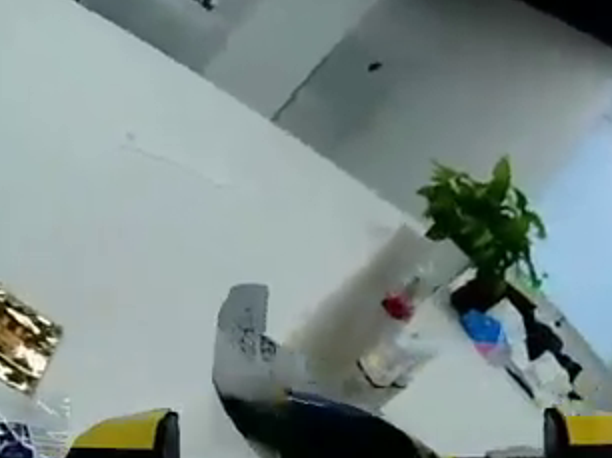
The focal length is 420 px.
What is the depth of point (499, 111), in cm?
257.1
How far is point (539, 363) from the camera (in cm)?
121.2
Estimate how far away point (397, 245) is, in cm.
30.4
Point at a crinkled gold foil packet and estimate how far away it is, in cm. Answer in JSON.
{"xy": [3, 335], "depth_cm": 18.8}
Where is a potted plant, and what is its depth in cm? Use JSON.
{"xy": [489, 219], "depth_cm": 105.2}
